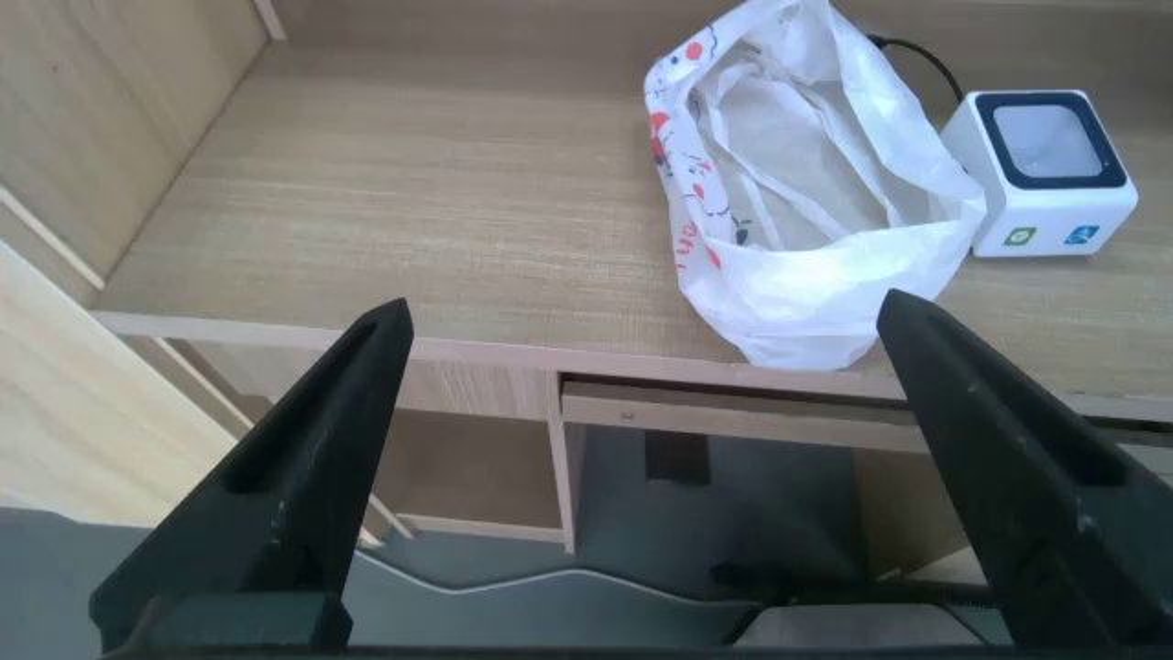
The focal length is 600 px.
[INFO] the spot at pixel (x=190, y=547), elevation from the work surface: 26.2 cm
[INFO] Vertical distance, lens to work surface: 33.8 cm
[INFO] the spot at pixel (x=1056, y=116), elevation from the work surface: 6.7 cm
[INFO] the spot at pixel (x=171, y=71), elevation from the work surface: 5.3 cm
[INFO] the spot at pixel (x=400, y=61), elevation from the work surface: 0.0 cm
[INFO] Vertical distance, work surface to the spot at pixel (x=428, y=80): 0.0 cm
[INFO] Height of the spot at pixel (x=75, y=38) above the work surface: 11.2 cm
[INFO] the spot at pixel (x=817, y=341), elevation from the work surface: 3.6 cm
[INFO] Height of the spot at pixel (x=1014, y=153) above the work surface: 6.3 cm
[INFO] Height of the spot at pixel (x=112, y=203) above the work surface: 2.5 cm
